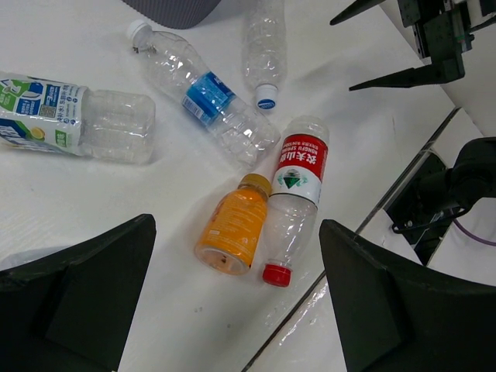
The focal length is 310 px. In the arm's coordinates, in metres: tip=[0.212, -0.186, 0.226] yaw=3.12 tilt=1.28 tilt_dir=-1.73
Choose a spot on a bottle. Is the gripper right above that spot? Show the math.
Bottle: pixel (226, 246)
Where the gripper would land: (164, 268)
Gap right in the image ≈ 0.050 m
Gap up in the image ≈ 0.018 m
Image right, in the arm's axes = (cos(yaw), sin(yaw)) = (cos(3.12), sin(3.12)) = (-1.000, 0.022)
Image up, in the arm's axes = (-sin(yaw), cos(yaw)) = (-0.022, -1.000)
Move = gap right · image right + gap up · image up = 0.050 · (-1.000, 0.022) + 0.018 · (-0.022, -1.000) = (-0.050, -0.017) m
New position = tip + move = (0.212, -0.186) + (-0.050, -0.017) = (0.162, -0.203) m
Distance to move = √((-0.050)² + (-0.017)²) = 0.053 m
Lined up (within 0.02 m)? 0.053 ≥ 0.02, so no
